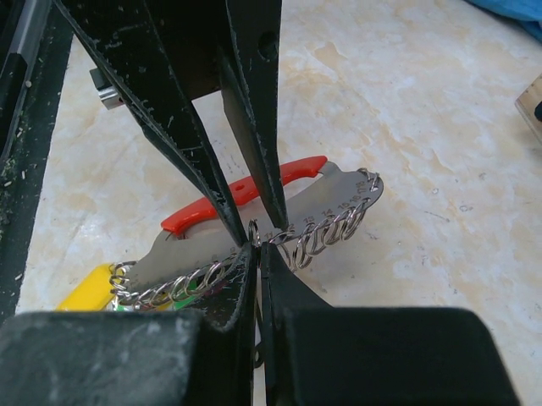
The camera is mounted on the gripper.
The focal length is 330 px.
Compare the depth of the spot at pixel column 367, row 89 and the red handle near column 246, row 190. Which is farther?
The spot at pixel column 367, row 89
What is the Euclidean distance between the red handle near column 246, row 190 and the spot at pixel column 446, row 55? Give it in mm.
~271 mm
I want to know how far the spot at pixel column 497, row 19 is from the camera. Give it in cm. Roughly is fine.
~37 cm
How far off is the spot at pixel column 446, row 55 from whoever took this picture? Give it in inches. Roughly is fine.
~13 in
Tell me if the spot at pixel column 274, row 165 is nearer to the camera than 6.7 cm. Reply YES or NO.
NO
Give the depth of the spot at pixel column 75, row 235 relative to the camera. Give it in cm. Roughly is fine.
~22 cm
